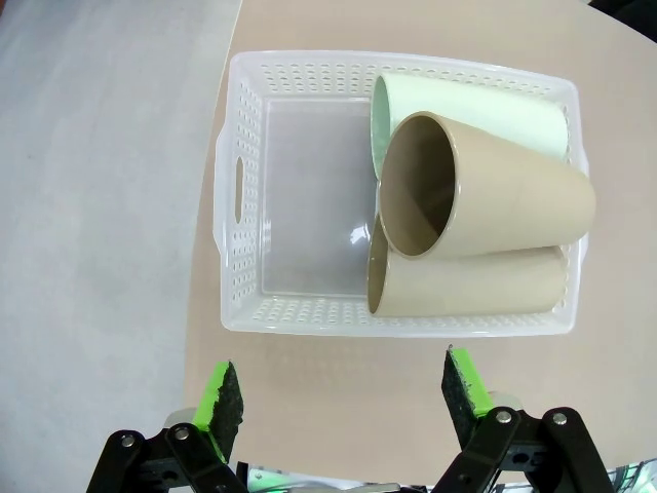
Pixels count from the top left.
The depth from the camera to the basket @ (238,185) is 28.5cm.
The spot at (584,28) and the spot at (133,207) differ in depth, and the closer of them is the spot at (584,28).
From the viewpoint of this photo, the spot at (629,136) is 30.9cm away.
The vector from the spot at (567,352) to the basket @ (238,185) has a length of 36.5cm.
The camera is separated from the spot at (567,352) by 33.0cm.
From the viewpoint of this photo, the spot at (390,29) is 31.5cm away.
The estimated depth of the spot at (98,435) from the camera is 126.3cm.
